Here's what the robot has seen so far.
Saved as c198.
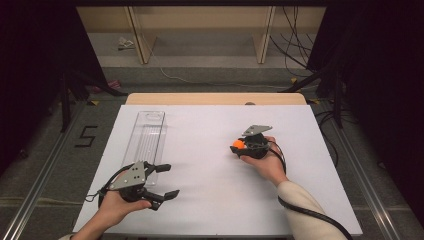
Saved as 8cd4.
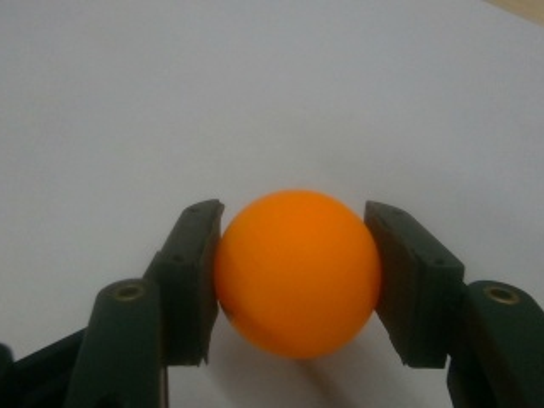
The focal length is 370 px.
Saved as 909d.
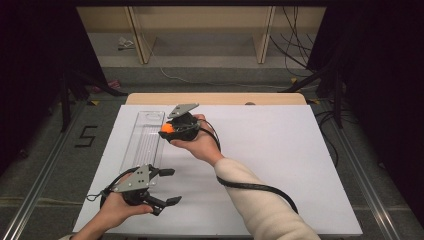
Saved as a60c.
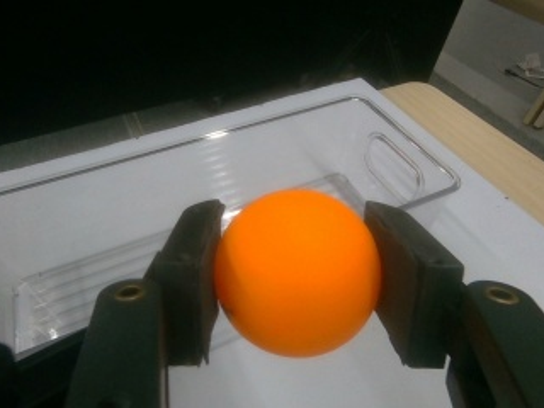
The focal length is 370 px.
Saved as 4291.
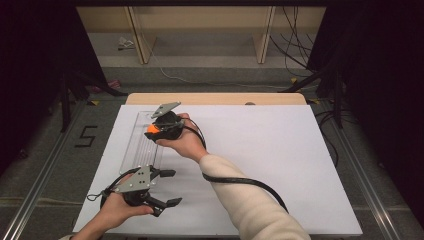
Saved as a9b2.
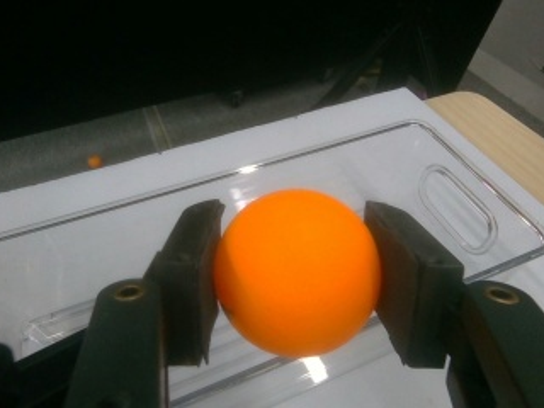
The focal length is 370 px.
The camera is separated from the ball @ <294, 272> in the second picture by 7.2 centimetres.
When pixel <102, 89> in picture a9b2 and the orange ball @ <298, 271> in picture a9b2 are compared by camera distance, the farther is pixel <102, 89> in picture a9b2.
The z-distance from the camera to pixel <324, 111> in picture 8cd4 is 18.3 centimetres.
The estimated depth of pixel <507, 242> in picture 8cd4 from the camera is 14.6 centimetres.
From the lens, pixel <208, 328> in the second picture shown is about 7.5 centimetres away.
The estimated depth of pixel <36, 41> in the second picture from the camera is 20.6 centimetres.
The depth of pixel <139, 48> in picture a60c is 111.2 centimetres.
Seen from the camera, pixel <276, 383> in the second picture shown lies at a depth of 11.6 centimetres.
